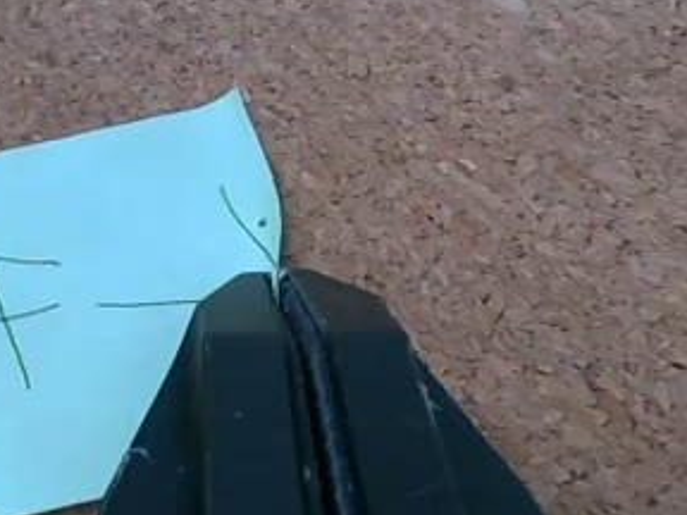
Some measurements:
does the spot at x=227, y=15 exceed 0.2 metres in distance from the camera
Format: JSON
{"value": false}

does the spot at x=134, y=234 exceed 0.2 metres in distance from the camera
Format: JSON
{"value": false}

does the spot at x=67, y=394 exceed 0.08 metres in distance from the camera
Format: JSON
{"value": true}

does the spot at x=27, y=480 exceed 0.2 metres in distance from the camera
Format: JSON
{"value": false}

does the spot at x=17, y=256 exceed 0.2 metres in distance from the camera
Format: JSON
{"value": false}

does the spot at x=89, y=270 exceed 0.3 metres in distance from the camera
Format: JSON
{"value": false}

How far into the scene is the spot at x=545, y=425, counting from the camera, in metres? Format: JSON
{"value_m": 0.101}

